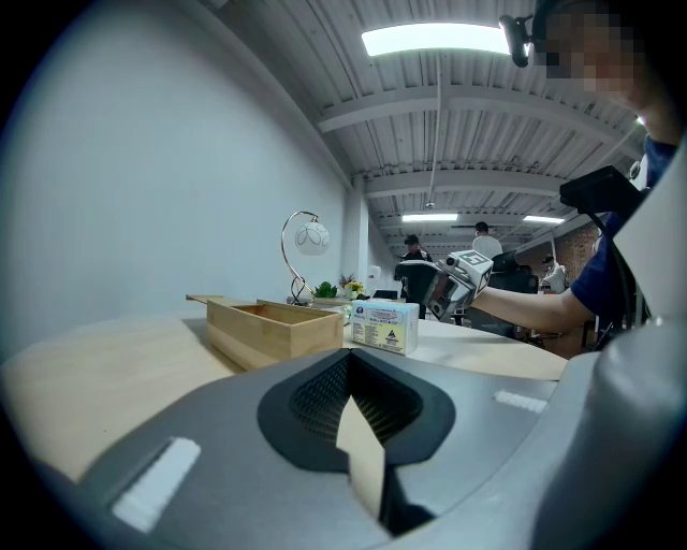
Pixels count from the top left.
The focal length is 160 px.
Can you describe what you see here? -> A light wooden table holds an open wooden box, a white carton with blue and yellow printing, a lamp with a round white shade and some plants, while a person in a dark blue top reaches in from the right and others are in the room behind.
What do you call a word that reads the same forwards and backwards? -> A palindrome
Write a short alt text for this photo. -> Fisheye view of a light wooden table with an open wooden box, a printed carton and a curved lamp, with people in the background.
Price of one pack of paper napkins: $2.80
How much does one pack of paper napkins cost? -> One pack of paper napkins costs $2.80.
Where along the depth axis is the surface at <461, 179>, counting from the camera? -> 1.969 metres
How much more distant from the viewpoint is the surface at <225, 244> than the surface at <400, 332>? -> 0.555 metres
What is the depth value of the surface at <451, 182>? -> 2.027 metres
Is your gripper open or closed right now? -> I can't tell for certain from this view, as the jaws aren't clearly visible.
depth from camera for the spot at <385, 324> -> 0.318 metres
